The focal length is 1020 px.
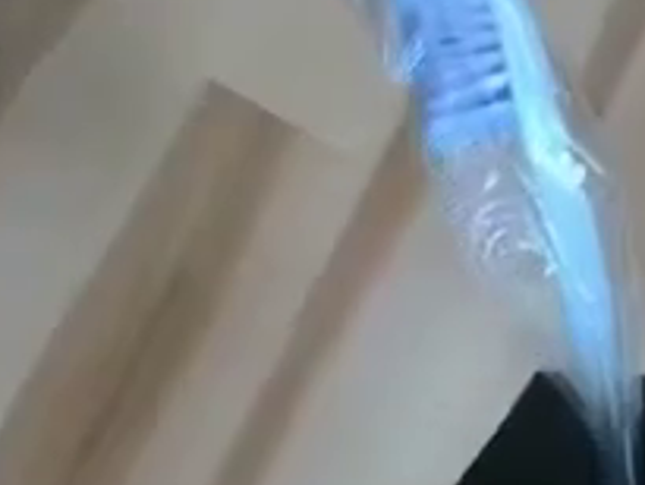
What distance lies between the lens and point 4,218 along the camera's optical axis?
23.0 centimetres

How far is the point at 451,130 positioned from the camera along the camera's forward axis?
0.116 meters

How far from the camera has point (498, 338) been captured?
23.9 centimetres

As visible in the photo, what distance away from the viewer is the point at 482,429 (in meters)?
0.237

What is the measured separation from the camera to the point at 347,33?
0.242m

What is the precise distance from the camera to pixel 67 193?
0.232m

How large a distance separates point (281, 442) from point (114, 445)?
0.035 m

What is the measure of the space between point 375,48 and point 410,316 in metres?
0.064

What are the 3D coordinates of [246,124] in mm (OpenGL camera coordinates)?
(-16, 27, -238)

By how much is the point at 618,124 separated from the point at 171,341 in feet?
0.389

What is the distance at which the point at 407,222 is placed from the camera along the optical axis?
240mm

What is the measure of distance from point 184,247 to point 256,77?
0.042m

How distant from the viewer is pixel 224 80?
0.238m

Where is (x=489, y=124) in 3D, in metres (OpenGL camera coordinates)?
(0.019, 0.013, -0.115)

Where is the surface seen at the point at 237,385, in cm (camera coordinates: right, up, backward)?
(-1.8, -3.2, -23.2)

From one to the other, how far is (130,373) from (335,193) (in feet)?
0.194

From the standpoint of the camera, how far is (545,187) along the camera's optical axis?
11.1 cm

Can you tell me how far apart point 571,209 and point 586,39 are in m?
0.153
